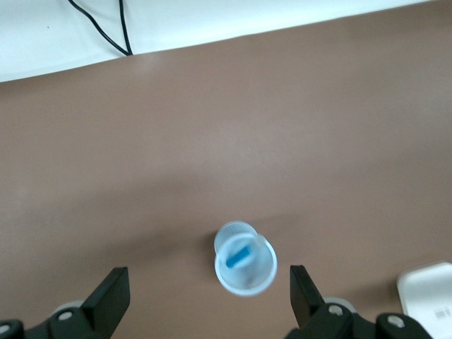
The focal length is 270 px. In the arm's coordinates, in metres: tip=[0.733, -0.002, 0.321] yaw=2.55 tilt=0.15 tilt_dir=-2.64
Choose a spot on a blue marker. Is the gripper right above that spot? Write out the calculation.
Blue marker: at (239, 256)
Where the gripper would land: (207, 207)
Error right in the picture ≈ 0.051 m
Error up in the picture ≈ -0.076 m
Picture right, in the arm's axes = (cos(yaw), sin(yaw)) = (cos(2.55), sin(2.55)) = (-0.830, 0.558)
Picture up, in the arm's axes = (-sin(yaw), cos(yaw)) = (-0.558, -0.830)
Move = error right × picture right + error up × picture up = 0.051 × (-0.830, 0.558) + (-0.076) × (-0.558, -0.830) = (0.000, 0.092) m
New position = tip + move = (0.733, -0.002) + (0.000, 0.092) = (0.733, 0.090) m
Length of the move = √(0.000² + 0.092²) = 0.092 m
Lined up (within 0.02 m)? 0.092 ≥ 0.02, so no
